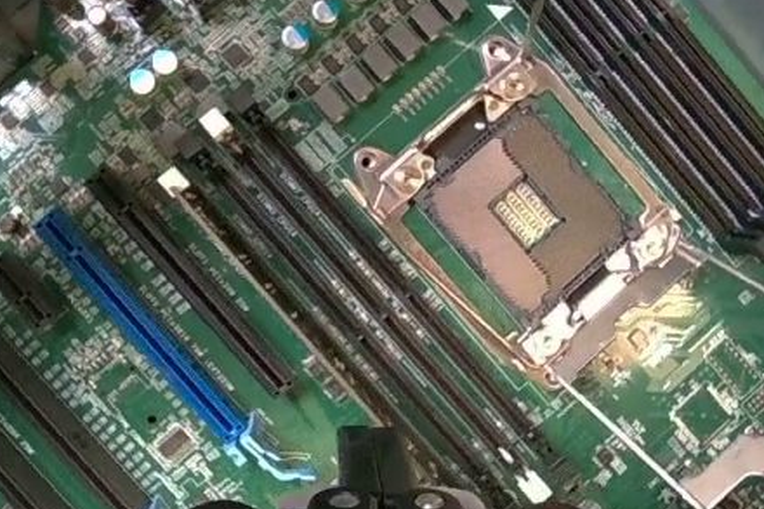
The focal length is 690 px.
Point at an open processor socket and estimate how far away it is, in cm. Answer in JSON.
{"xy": [520, 205], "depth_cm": 22.7}
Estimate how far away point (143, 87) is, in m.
0.212
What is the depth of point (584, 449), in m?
0.228
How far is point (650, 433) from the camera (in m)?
0.229
